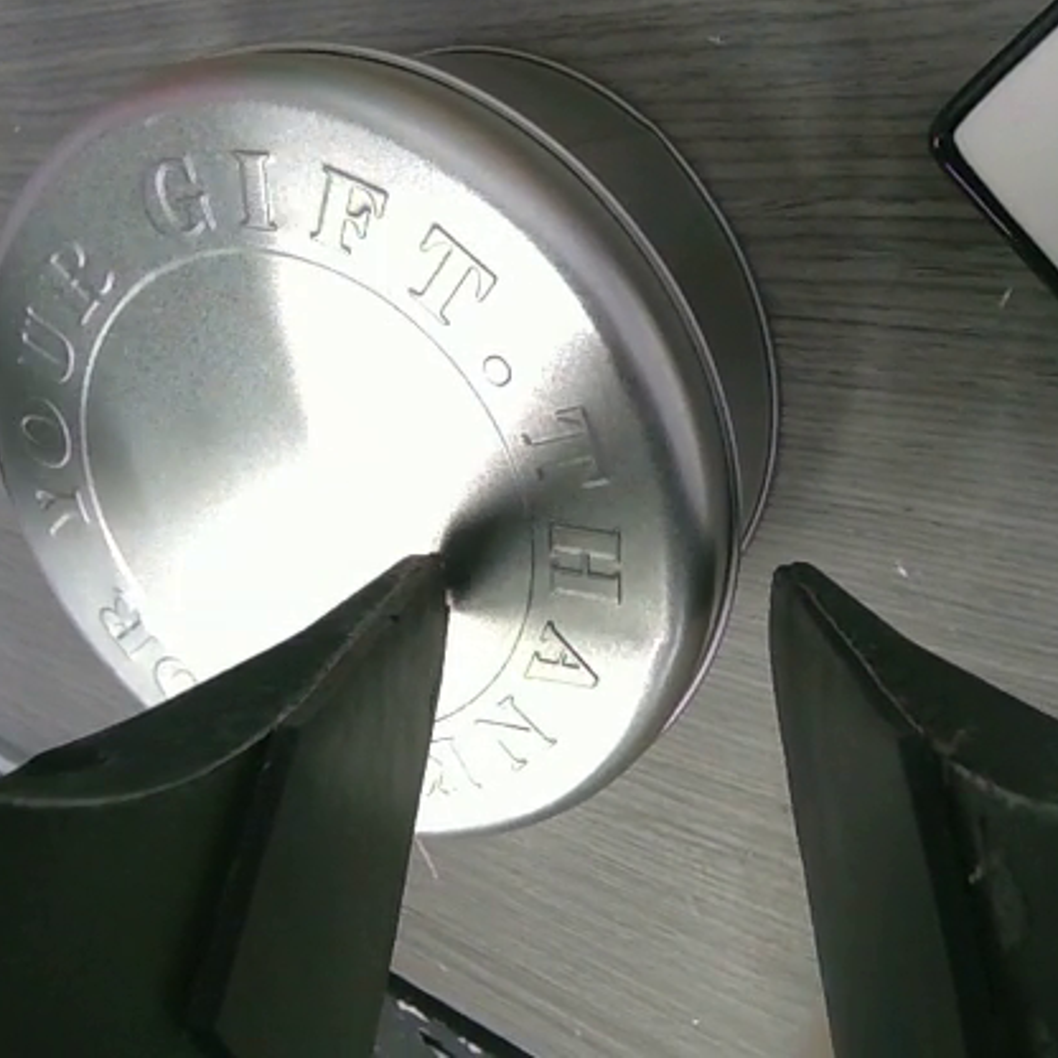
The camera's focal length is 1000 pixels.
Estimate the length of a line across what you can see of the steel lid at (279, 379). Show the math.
Physical size ≈ 12.5 cm
Opposite edges: (6, 252), (727, 589)
Size in the image = √((727 − 6)² + (589 − 252)²) = 796 px
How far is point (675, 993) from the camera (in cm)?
27.5
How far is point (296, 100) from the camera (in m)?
0.131
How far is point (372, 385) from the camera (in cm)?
14.1
